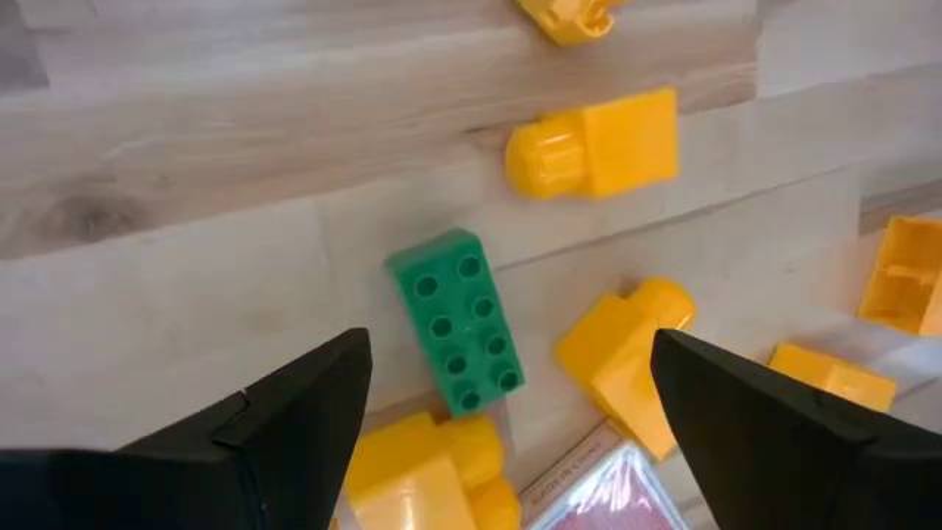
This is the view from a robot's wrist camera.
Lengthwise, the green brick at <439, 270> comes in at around 65 mm.
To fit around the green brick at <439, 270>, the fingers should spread 30 mm.
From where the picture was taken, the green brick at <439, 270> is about 162 mm away.
